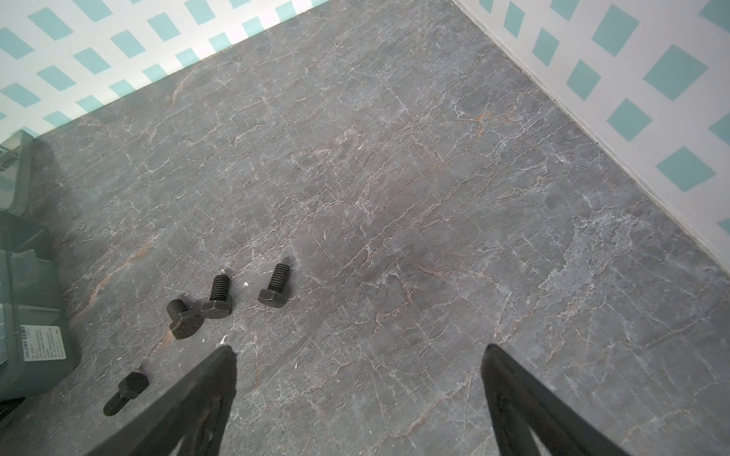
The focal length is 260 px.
Please tell me how far I should go up or down in the gripper frame to center on the black screw located at <135, 382>. -> 12.6 cm down
the depth at the black screw located at <135, 382>? -> about 21.6 cm
For alignment with the black screw located at <135, 382>, what lateral step should the arm take? -> 18.6 cm left
